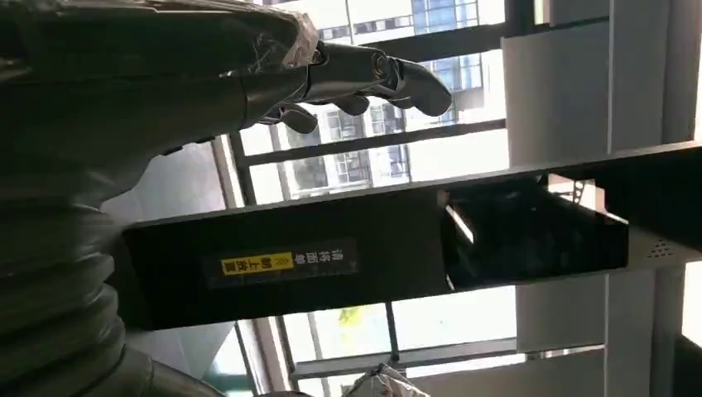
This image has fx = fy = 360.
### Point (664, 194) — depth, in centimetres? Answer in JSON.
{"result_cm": 40.7}

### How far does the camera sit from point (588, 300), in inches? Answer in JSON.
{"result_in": 92.8}

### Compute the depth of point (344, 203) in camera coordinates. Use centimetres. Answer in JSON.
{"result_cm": 42.8}

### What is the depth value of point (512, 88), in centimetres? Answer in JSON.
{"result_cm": 211.4}

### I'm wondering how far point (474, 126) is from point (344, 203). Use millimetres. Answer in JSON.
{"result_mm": 2147}

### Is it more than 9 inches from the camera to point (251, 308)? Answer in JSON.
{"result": true}

